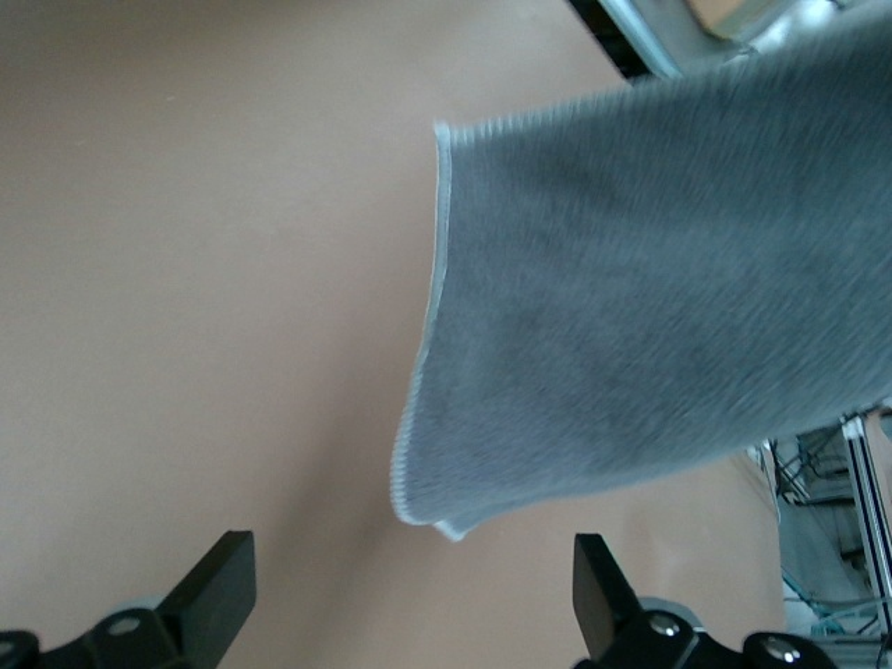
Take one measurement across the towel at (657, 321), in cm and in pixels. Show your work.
Physical size ≈ 15.0 cm
Edges: (600, 95), (693, 464)
Size in pixels = sqrt((693 - 600)^2 + (464 - 95)^2) = 381 px
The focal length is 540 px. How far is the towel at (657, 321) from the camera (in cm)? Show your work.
Distance from the camera = focal length * physical size / size in pixels = 540 * 15.0 / 381 = 21.3 cm
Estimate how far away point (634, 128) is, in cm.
21.5
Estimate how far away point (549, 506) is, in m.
0.560
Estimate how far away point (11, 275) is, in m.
0.337
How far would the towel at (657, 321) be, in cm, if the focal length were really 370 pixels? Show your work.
Distance from the camera = focal length * physical size / size in pixels = 370 * 15.0 / 381 = 14.6 cm
